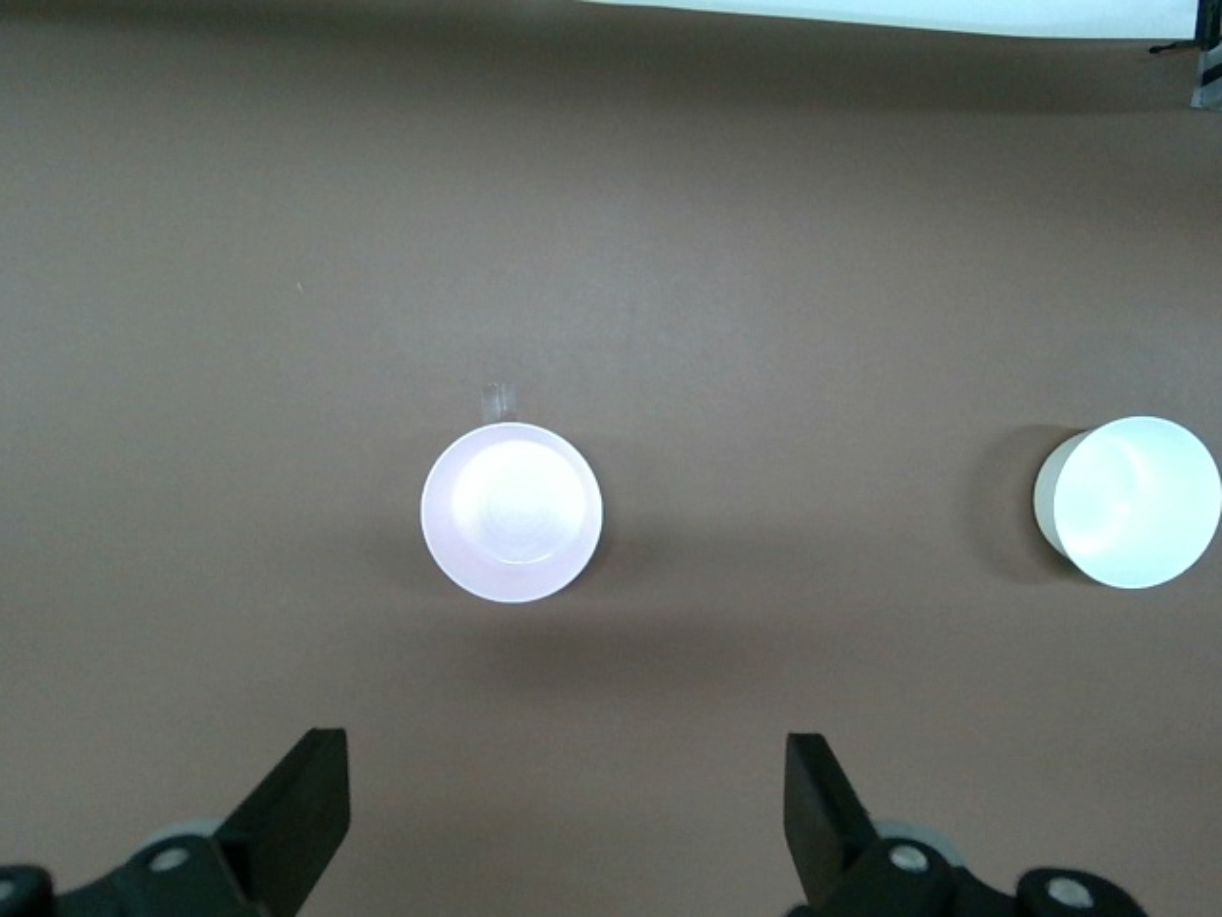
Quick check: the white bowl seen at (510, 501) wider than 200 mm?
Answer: no
